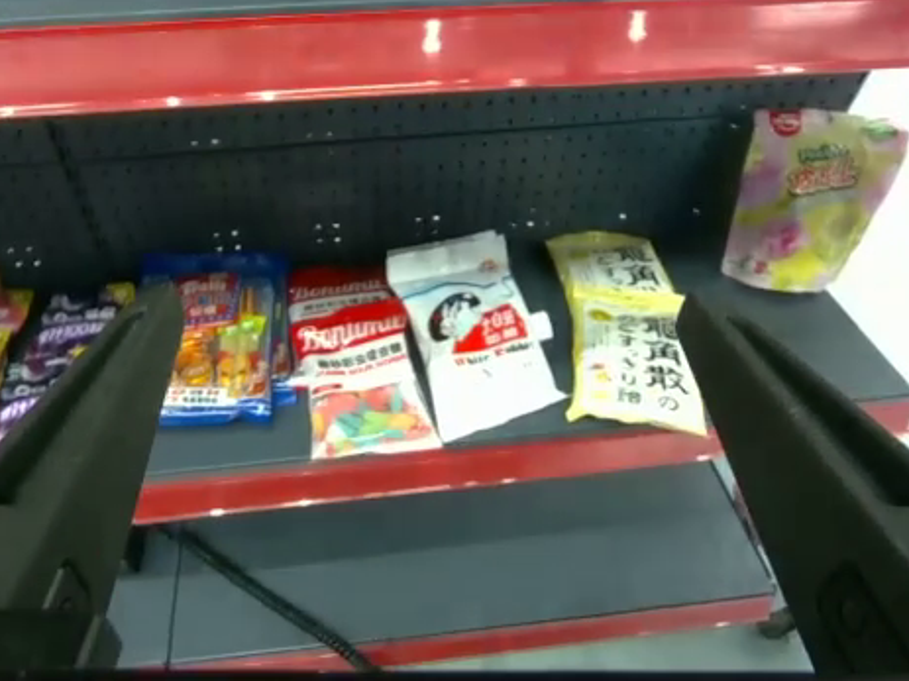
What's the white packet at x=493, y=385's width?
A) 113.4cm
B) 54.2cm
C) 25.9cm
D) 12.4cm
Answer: D)
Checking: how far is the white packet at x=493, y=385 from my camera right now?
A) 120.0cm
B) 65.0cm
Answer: B)
